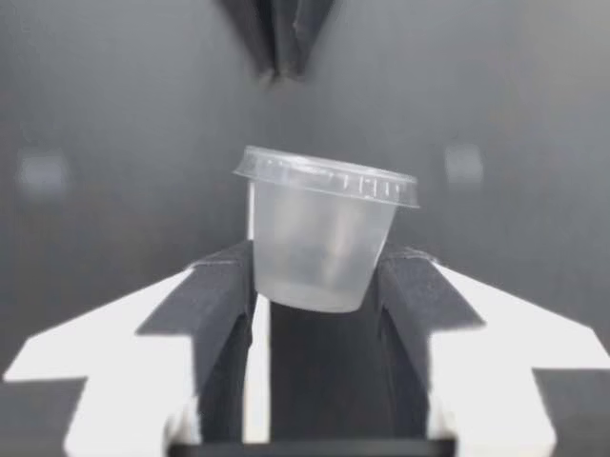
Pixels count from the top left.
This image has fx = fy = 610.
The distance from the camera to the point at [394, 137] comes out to 0.311 m.
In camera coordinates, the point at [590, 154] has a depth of 0.307 m.
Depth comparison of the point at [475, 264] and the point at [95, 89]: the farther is the point at [95, 89].
